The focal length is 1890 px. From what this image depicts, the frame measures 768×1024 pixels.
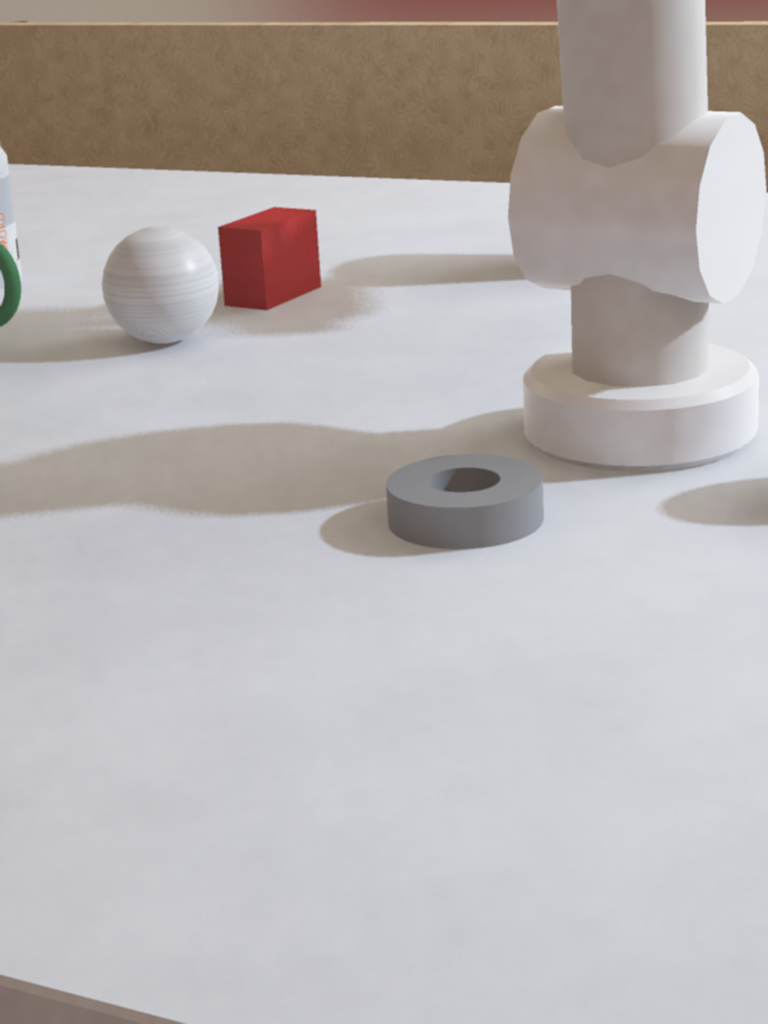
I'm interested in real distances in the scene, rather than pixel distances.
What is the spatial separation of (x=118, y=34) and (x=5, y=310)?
812mm

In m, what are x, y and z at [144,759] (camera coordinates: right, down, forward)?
(-0.081, 0.084, 0.641)

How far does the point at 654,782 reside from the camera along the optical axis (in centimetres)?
60.7

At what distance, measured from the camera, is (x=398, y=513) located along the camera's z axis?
814mm

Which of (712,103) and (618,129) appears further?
(712,103)

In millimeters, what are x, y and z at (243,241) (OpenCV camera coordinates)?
(-89, -171, 1190)

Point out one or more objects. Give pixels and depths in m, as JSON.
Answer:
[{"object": "ball", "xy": [160, 284], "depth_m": 1.096}]

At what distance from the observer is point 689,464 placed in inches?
34.67

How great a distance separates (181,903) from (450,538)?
0.923 feet

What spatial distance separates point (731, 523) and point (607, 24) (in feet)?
0.737

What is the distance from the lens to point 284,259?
3.959 feet

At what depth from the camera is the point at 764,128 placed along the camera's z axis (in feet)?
5.257

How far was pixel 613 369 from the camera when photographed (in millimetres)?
888

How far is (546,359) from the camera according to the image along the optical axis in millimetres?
938

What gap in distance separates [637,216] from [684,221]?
0.023 meters

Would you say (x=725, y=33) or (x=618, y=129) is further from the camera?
(x=725, y=33)

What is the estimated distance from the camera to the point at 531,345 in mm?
1090

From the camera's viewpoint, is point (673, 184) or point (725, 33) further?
point (725, 33)
